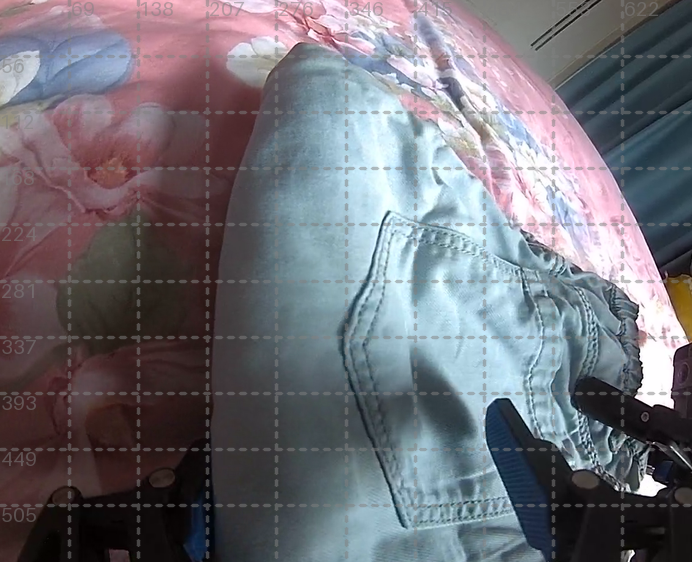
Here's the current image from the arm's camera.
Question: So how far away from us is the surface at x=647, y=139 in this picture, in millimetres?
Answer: 1690 millimeters

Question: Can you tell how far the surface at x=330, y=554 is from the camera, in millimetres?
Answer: 69 millimeters

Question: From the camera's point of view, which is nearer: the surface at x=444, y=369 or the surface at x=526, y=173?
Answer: the surface at x=444, y=369

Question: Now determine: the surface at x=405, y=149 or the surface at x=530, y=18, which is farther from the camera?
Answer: the surface at x=530, y=18

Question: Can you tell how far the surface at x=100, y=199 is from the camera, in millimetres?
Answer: 101 millimeters

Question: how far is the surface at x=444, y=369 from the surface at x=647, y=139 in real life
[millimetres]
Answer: 2627 millimeters

